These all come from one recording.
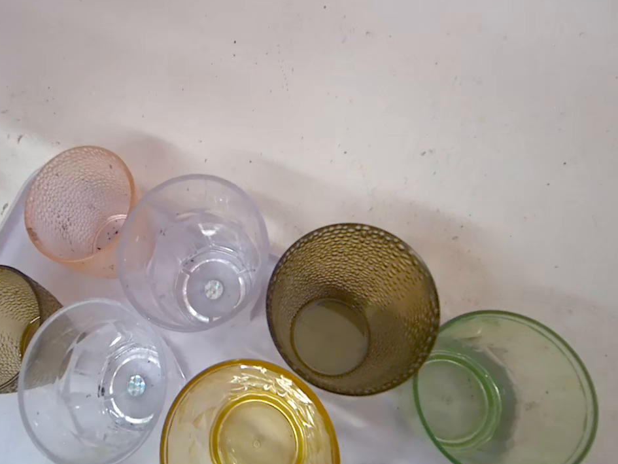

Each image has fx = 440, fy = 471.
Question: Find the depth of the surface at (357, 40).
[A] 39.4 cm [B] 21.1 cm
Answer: A

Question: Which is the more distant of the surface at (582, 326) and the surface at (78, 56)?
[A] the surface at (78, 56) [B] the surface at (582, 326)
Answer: A

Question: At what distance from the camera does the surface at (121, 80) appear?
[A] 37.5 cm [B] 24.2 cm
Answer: A

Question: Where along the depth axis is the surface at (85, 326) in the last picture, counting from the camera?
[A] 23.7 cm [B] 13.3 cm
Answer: A

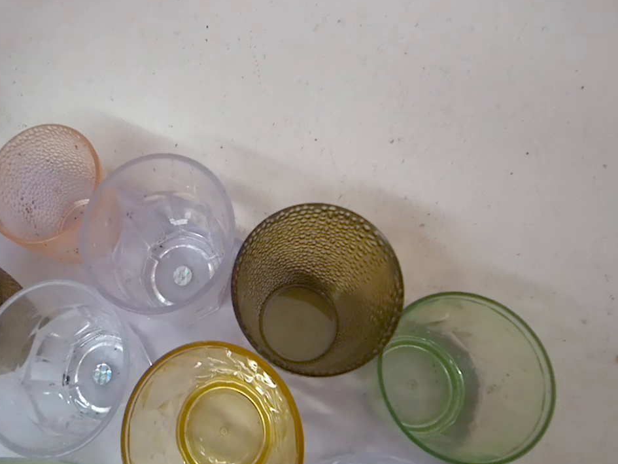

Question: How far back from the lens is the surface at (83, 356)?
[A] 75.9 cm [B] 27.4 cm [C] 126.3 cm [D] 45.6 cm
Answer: B

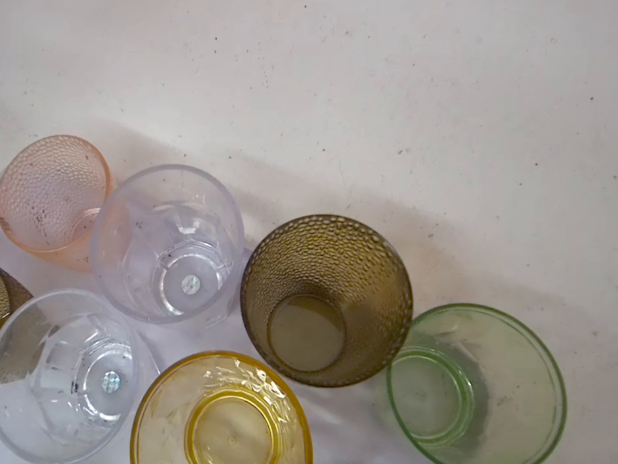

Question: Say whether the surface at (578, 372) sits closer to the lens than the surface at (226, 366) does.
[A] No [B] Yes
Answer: A

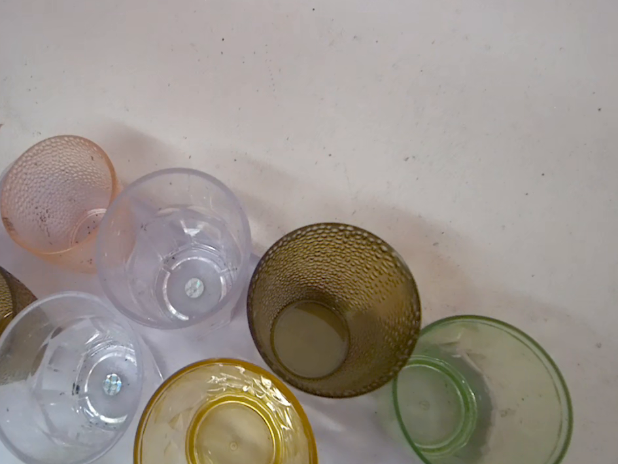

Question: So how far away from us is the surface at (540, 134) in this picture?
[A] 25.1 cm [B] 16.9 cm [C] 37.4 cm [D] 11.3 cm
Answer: C

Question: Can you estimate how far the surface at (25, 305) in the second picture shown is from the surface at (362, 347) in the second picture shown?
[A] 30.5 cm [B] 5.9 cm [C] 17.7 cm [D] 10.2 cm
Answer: C

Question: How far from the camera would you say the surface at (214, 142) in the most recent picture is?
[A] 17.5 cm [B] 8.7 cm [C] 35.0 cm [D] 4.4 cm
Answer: C

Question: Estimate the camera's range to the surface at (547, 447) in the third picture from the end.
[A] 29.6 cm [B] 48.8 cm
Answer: A

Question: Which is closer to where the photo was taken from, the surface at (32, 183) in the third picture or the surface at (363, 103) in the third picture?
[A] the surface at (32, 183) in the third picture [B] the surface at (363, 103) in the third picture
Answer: A

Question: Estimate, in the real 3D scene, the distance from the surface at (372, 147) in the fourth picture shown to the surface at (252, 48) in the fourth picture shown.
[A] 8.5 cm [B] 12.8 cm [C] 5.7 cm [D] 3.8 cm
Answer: B

